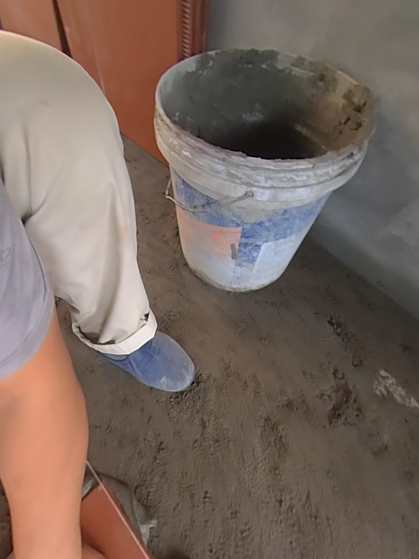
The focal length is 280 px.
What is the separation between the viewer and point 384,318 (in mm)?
613

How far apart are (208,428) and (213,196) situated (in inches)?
15.38

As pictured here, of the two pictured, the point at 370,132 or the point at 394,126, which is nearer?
the point at 370,132

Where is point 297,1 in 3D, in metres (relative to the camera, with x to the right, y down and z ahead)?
(0.132, -0.414, 0.438)

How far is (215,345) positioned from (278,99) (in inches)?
18.88

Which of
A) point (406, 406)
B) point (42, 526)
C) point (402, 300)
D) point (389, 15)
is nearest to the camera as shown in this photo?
point (42, 526)

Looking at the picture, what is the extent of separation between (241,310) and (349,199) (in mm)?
311

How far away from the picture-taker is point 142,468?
44.9 centimetres

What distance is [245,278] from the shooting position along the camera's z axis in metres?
0.569

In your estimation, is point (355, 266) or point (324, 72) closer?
point (324, 72)

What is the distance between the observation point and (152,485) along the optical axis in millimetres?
436

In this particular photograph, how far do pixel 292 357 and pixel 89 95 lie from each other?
517mm

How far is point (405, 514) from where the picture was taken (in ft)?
1.409

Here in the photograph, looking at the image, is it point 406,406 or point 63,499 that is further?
point 406,406

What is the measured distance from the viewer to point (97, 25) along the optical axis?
844mm

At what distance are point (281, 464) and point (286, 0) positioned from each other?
0.745 meters

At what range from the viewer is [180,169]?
1.276 ft

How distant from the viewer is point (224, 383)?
53.1 centimetres

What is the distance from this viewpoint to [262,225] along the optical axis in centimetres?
42.6

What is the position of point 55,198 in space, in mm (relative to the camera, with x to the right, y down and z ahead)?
(-117, -62, 217)

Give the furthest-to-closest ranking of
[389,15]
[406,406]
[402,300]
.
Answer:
[402,300], [406,406], [389,15]

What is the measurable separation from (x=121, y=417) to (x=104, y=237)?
0.364 metres

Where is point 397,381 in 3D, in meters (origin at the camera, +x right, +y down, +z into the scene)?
(0.366, 0.199, 0.539)
